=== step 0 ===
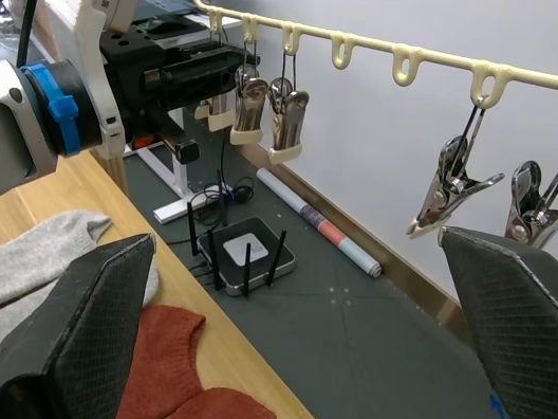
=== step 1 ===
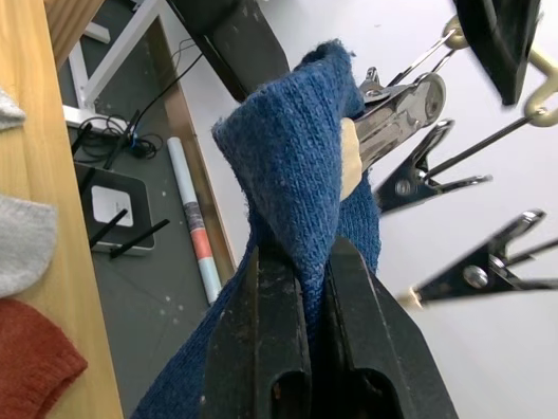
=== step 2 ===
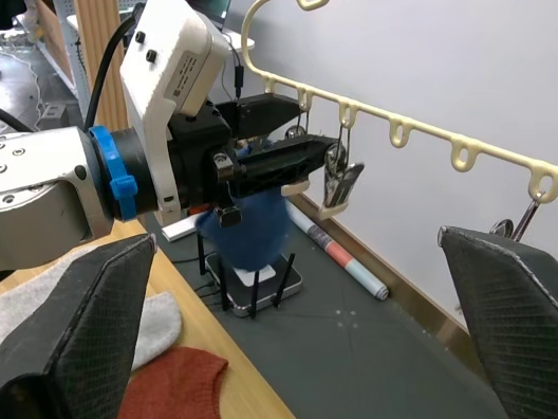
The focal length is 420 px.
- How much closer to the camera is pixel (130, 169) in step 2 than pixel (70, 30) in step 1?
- 18.3 centimeters
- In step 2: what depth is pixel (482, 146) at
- about 18.6 centimeters
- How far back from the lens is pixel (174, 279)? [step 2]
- about 43.9 centimeters
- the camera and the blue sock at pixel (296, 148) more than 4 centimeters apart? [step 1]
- yes
